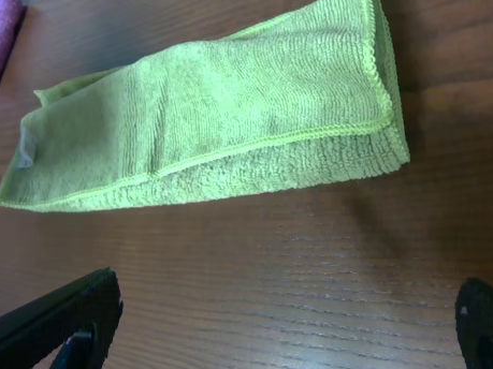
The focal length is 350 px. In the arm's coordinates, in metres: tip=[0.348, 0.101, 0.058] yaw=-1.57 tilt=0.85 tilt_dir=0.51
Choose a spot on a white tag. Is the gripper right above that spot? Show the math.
White tag: pixel (28, 142)
Where the gripper would land: (362, 293)
Offset right in the picture ≈ -0.249 m
Offset up in the picture ≈ 0.107 m
Picture right, in the arm's axes = (cos(yaw), sin(yaw)) = (cos(-1.57), sin(-1.57)) = (0.001, -1.000)
Picture up, in the arm's axes = (-sin(yaw), cos(yaw)) = (1.000, 0.001)
Move = offset right × picture right + offset up × picture up = -0.249 × (0.001, -1.000) + 0.107 × (1.000, 0.001) = (0.107, 0.249) m
New position = tip + move = (0.348, 0.101) + (0.107, 0.249) = (0.455, 0.350) m
Distance to move = √(0.107² + 0.249²) = 0.271 m
Lined up (within 0.02 m)? 0.271 ≥ 0.02, so no
